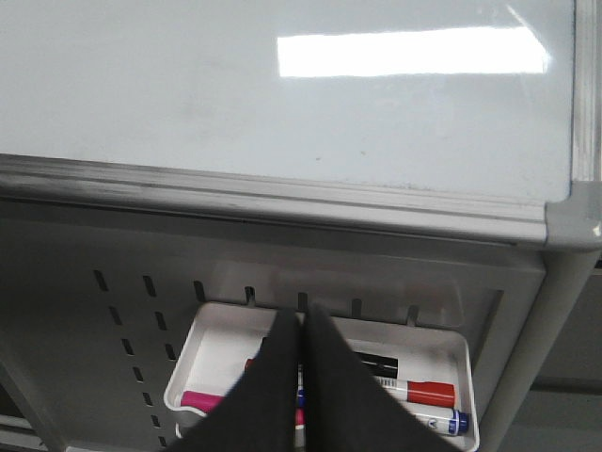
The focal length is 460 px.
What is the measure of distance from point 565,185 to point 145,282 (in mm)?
290

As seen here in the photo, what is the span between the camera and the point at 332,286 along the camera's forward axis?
0.34 m

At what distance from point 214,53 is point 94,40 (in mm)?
67

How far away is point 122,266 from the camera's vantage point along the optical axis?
0.35 m

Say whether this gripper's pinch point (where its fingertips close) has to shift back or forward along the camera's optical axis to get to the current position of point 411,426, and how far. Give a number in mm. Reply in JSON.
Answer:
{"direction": "back", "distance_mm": 51}

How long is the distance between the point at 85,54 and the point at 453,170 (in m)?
0.20

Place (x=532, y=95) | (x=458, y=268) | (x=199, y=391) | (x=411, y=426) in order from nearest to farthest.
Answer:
1. (x=411, y=426)
2. (x=532, y=95)
3. (x=458, y=268)
4. (x=199, y=391)

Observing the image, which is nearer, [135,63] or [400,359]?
[135,63]

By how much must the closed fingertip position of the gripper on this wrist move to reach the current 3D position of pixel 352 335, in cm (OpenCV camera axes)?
(3.5, 5.9, 23.4)

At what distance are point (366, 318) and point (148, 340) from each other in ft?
0.64

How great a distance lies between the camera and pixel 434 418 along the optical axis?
30.0 centimetres

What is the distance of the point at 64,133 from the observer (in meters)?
0.24

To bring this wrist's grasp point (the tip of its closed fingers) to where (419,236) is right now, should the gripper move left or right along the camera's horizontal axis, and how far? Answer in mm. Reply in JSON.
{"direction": "right", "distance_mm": 56}

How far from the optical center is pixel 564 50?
0.736 feet

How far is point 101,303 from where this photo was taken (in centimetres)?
38.0

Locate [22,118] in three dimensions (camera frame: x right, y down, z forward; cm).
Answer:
(-15.1, -5.2, 24.7)

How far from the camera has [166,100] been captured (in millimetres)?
241

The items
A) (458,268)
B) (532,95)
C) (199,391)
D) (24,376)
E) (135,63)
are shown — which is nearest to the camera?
(532,95)

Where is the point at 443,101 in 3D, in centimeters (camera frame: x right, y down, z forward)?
(6.8, -5.7, 22.7)

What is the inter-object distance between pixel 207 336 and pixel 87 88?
191mm

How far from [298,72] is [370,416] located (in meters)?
0.20

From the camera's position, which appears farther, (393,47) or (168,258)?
(168,258)

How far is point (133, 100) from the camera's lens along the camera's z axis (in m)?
0.24

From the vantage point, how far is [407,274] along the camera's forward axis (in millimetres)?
308

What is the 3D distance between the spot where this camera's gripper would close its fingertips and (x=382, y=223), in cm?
11.1

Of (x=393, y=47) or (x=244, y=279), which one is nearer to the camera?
(x=393, y=47)

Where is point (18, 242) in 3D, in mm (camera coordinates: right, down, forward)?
(-209, 19, 338)
